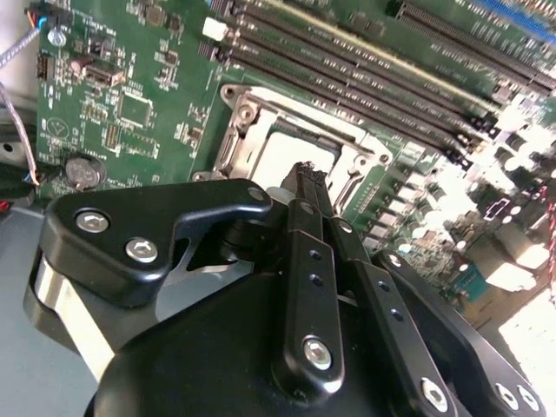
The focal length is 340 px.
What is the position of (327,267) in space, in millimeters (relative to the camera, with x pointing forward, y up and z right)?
(90, -16, 13)

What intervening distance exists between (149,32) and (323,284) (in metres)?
0.15

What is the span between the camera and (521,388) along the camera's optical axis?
0.08m

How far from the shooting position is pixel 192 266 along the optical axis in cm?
10.2

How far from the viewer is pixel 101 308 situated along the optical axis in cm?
6.8

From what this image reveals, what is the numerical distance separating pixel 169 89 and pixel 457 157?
0.16m

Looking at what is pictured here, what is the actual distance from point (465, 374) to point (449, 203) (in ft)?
0.47

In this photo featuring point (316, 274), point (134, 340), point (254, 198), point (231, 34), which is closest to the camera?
point (134, 340)

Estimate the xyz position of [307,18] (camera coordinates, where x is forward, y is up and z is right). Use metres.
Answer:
(0.132, 0.073, 0.012)

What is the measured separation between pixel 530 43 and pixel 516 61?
15 mm

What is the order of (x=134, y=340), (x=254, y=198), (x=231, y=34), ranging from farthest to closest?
1. (x=231, y=34)
2. (x=254, y=198)
3. (x=134, y=340)

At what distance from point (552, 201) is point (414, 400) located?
7.68 inches

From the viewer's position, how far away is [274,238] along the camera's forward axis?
0.11 metres

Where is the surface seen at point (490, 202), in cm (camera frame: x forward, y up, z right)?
(20.1, 0.2, 12.6)

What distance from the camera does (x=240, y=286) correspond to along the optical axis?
3.18 inches

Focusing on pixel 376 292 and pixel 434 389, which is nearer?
pixel 434 389

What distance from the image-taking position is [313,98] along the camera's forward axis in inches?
7.06

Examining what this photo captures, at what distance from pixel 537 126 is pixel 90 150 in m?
0.25

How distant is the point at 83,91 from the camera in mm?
183

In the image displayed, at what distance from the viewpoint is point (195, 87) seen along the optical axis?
0.18 metres

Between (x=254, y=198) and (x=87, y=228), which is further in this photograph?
(x=254, y=198)

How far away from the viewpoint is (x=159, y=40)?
16.8 centimetres

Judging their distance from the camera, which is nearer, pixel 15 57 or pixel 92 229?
pixel 92 229
